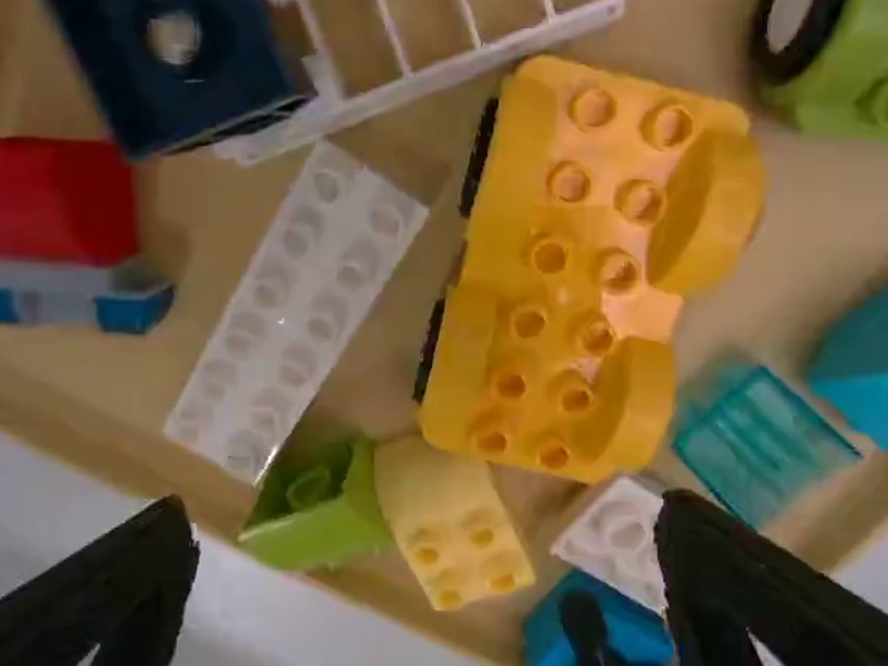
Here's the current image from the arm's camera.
Operator: Which side of the photo, top or bottom, should a crop start from so that the red block @ (39, 197) disappears before the green block @ (330, 510)?
Robot: Top
Operator: Which would a lidar pulse from the camera bounce back from later: the dark blue block @ (160, 40) or the small white block @ (622, 541)?
Robot: The small white block
Operator: If the camera had to face the long white block @ (297, 309) squarely, which way would it rotate, left or right?
Robot: Left
Operator: If the small white block @ (622, 541) were pushed directly away from the long white block @ (297, 309), would it move to the right or left in the image?
Robot: Right
Operator: With zero at the image's left edge, would a horizontal ruler reading at the dark blue block @ (160, 40) exceed one at the green block @ (330, 510)?
Robot: No
Operator: To help someone find the red block @ (39, 197), should I tell them to look right of the yellow car block @ (553, 270) in the image?
Robot: No
